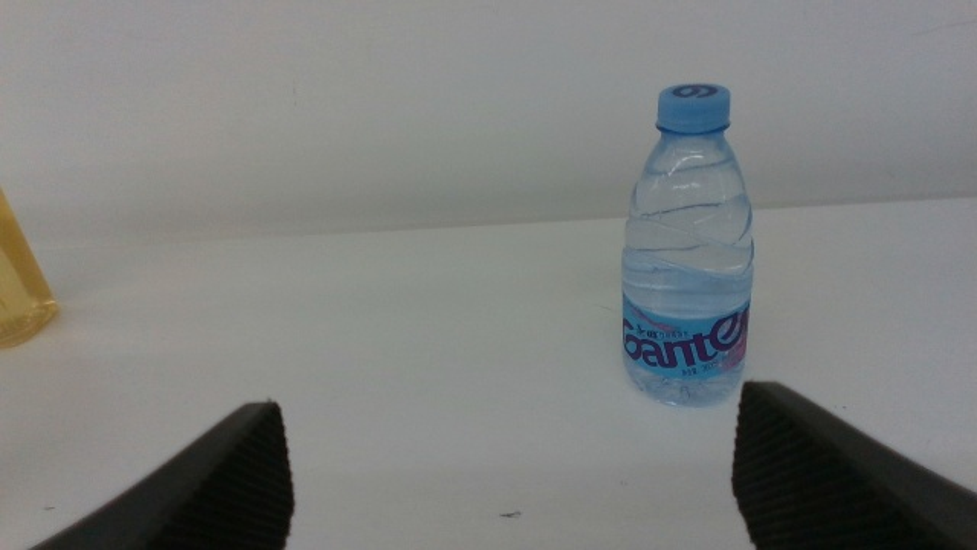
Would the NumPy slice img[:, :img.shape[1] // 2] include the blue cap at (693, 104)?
no
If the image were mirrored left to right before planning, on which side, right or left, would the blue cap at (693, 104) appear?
left
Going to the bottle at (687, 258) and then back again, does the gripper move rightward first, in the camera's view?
yes
